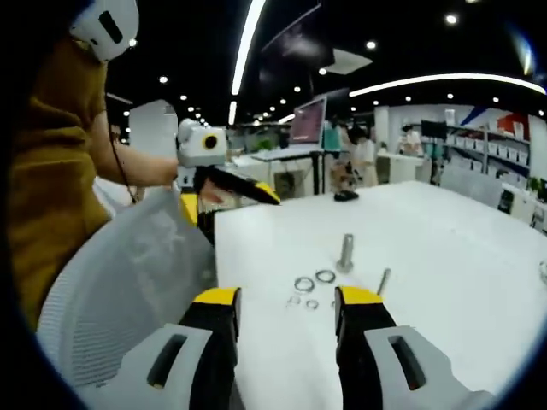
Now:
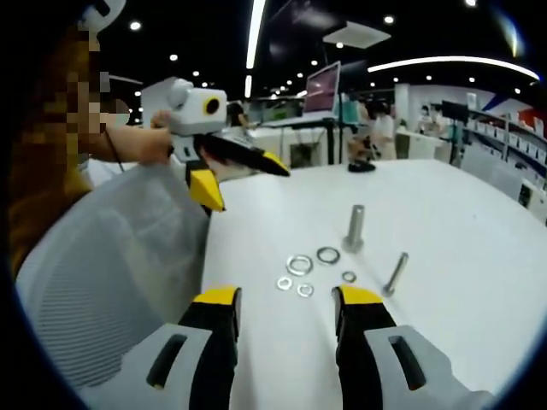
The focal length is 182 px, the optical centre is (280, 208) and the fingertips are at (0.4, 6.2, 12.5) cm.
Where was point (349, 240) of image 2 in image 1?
[342, 263]
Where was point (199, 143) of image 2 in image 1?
[203, 173]
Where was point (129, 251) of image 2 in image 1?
[145, 275]
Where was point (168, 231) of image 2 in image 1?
[177, 256]
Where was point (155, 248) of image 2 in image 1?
[167, 272]
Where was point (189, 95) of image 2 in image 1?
[193, 132]
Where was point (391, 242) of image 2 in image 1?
[378, 261]
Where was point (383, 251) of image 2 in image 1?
[372, 270]
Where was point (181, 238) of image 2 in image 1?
[188, 262]
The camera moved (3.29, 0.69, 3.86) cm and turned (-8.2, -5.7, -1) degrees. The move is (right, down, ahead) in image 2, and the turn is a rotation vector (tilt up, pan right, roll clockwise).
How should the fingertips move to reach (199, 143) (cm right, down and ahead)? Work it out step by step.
Match in image 1: (203, 173)
Lens distortion: too large to triangulate
Depth by eye ~ 23.6 cm
Right of the camera ~ -11.9 cm
Down from the camera ~ -9.7 cm
From the fingertips = (right, down, depth) - fingertips = (-11.9, -9.7, 23.6) - (0.4, 6.2, 12.5) = (-12.3, -15.9, 11.1) cm
Between the fingers? no
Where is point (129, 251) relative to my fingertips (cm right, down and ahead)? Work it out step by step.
Match in image 1: (145, 275)
Lens distortion: too large to triangulate
Depth by eye ~ 17.0 cm
Right of the camera ~ -19.7 cm
Down from the camera ~ 5.6 cm
From the fingertips = (right, down, depth) - fingertips = (-19.7, 5.6, 17.0) - (0.4, 6.2, 12.5) = (-20.1, -0.6, 4.5) cm
Between the fingers? no
